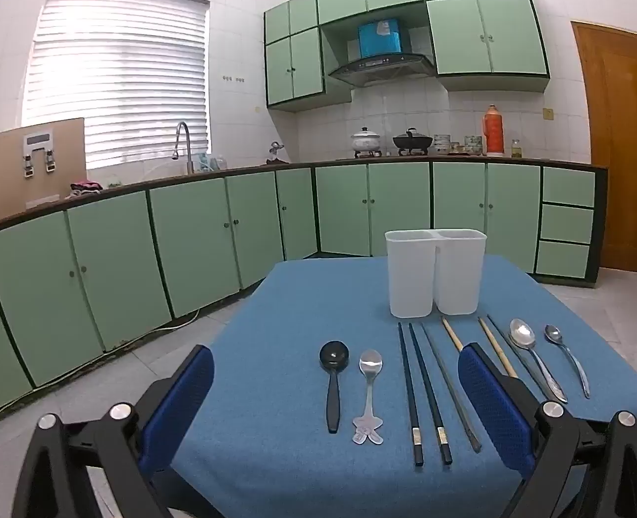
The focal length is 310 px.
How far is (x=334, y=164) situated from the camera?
2181 millimetres

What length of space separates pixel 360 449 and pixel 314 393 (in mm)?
88

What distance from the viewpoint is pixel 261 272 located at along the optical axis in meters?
1.95

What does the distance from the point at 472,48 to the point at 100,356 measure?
8.961 ft

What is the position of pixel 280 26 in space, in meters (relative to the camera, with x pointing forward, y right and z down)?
(2.134, -0.376, -2.085)

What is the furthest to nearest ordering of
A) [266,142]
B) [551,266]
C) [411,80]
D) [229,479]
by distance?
[266,142] → [411,80] → [551,266] → [229,479]

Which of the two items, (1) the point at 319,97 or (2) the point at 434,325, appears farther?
(1) the point at 319,97

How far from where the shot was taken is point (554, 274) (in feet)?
4.87

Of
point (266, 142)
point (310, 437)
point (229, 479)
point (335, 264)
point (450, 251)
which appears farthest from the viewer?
point (266, 142)

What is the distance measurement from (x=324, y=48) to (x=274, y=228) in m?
1.54

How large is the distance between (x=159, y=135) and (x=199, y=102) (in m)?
0.42

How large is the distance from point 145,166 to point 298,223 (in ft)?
3.85

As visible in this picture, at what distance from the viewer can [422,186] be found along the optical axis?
1.86 meters

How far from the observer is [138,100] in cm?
154.3

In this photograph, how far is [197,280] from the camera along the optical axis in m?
1.56

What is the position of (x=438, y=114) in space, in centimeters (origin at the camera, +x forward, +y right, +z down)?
(208.3, 93.9, -115.0)

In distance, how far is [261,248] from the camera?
1.92 m

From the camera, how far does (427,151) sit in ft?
6.65

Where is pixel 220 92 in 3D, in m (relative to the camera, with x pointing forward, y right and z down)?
(2.068, -0.794, -1.315)

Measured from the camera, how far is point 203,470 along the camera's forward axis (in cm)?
20.6

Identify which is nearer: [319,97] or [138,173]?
[138,173]

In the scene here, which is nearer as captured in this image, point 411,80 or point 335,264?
point 335,264

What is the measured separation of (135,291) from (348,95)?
7.464 ft
